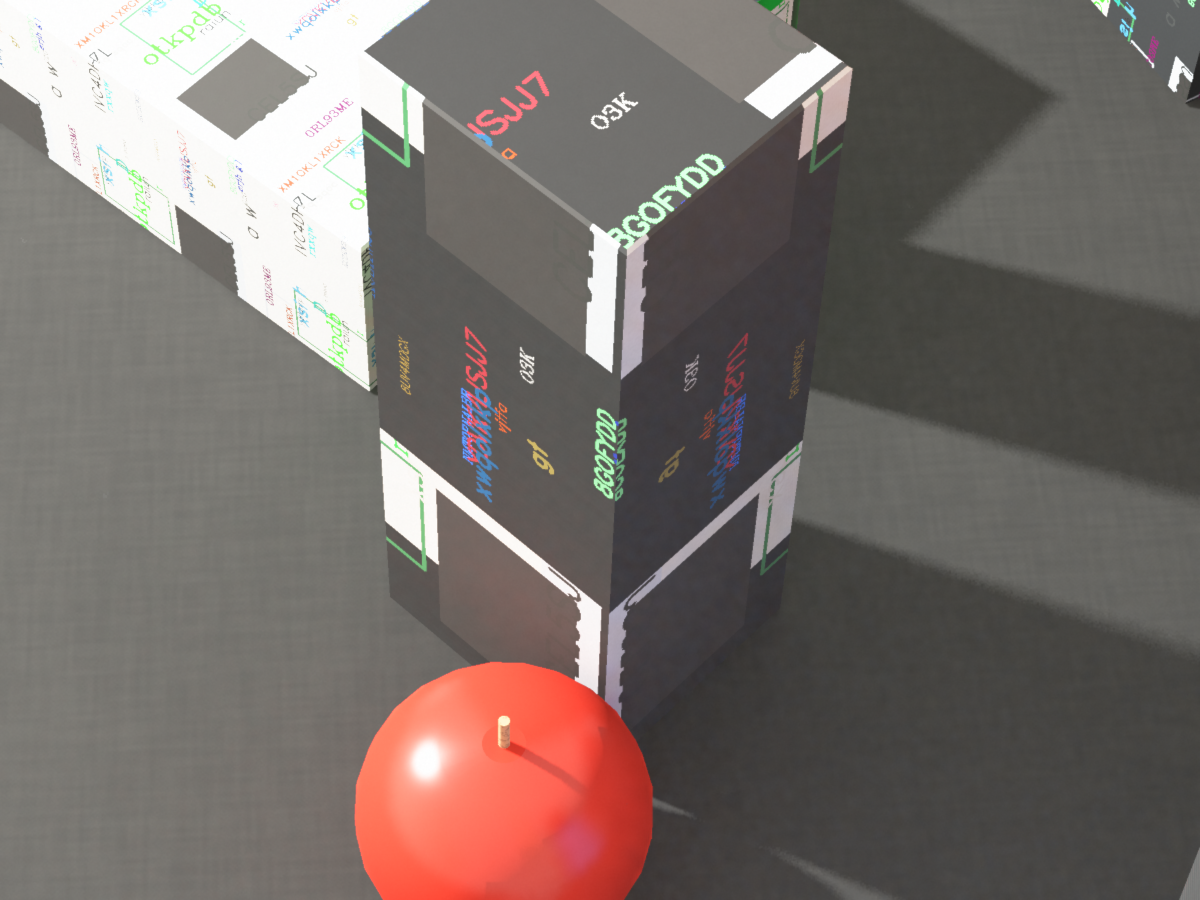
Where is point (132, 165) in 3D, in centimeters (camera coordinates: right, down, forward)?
(-12.4, -7.5, 83.3)

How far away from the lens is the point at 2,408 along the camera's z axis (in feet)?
2.690

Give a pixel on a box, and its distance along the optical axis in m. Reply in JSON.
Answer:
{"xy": [596, 324], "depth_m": 0.621}

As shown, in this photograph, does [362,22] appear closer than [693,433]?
No

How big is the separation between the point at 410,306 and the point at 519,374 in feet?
0.109

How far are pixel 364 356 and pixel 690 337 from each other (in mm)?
189

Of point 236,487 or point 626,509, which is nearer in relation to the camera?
point 626,509

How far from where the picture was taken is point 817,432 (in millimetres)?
822

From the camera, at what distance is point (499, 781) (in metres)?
0.691

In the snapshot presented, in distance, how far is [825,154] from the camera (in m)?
0.638

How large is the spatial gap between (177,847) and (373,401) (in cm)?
13.7

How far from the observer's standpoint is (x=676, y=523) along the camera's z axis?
69.9 centimetres

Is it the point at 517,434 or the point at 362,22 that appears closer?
the point at 517,434

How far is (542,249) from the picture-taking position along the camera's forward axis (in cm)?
61.7

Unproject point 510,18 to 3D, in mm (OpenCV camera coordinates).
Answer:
(-18, -86, 627)

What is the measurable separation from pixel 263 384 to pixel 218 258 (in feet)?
0.121

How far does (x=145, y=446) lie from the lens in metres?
0.814

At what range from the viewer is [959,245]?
2.815 ft
